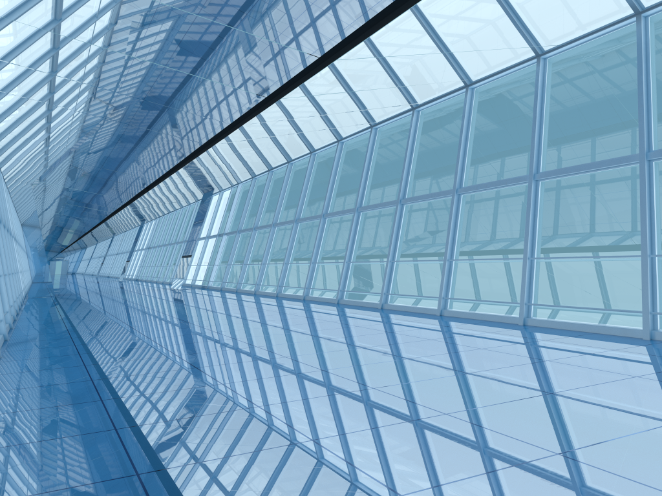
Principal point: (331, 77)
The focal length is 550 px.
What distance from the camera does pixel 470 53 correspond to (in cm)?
868

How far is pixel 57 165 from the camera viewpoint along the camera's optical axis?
1715 centimetres

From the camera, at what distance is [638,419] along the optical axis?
3.49 m

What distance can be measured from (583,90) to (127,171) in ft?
169

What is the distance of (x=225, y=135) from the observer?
1162 centimetres

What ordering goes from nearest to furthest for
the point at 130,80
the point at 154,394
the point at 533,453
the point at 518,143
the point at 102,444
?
the point at 533,453 < the point at 102,444 < the point at 154,394 < the point at 130,80 < the point at 518,143

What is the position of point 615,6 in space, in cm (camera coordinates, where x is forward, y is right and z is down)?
(769, 400, -100)

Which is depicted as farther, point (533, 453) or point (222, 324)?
point (222, 324)

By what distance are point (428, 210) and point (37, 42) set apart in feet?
129

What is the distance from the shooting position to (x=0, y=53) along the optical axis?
8774mm

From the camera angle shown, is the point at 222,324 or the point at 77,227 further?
the point at 77,227

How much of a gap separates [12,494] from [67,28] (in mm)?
5891

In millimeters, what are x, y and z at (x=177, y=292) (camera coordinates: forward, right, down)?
(21180, -5941, 8314)

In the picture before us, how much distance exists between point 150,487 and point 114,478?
28 cm

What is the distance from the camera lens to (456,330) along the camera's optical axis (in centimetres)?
784

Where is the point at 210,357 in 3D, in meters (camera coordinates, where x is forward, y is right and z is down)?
(6.33, -1.40, 3.24)

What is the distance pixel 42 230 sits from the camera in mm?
46560

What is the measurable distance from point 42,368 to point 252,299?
1026 cm

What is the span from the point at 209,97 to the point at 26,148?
909 cm

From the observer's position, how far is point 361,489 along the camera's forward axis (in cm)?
258

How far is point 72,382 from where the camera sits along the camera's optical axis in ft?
17.2

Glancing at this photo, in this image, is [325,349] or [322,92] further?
[322,92]

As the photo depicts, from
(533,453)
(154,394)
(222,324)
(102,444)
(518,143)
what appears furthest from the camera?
(518,143)
